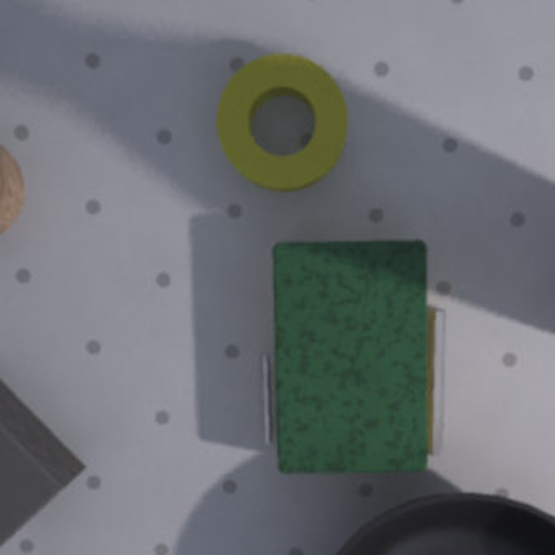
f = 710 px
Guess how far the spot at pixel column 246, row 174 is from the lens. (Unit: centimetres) 34.3 centimetres
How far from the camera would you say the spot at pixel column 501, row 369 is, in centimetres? 35.7 centimetres
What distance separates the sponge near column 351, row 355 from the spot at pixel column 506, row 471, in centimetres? 10.9 centimetres
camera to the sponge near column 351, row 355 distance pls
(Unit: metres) 0.331 metres
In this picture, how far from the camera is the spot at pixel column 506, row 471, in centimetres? 35.8 centimetres
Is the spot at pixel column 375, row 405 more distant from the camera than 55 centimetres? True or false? False
